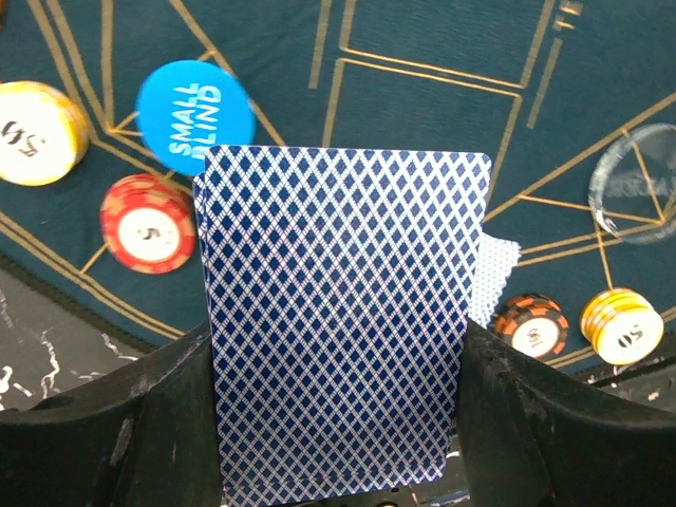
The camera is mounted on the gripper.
Could you check which is nearer to the camera, the surface at [656, 177] or the surface at [386, 459]? Answer: surface at [386, 459]
If I'm looking through this camera, how far away is the surface at [394, 332]? Report lengths in centimeters. Answer: 11.2
How far is the surface at [521, 256] from me, looking through this camera? Report lengths in centimeters. Answer: 25.2
In the actual world, the surface at [250, 193] is how far from the surface at [560, 249]? Report lengths in centimeters. Answer: 21.1
Which lies at the greater depth: the surface at [130, 369] or the surface at [560, 249]? Answer: surface at [560, 249]
Depth reading at the surface at [250, 193]? Report lengths in centimeters. Answer: 9.8
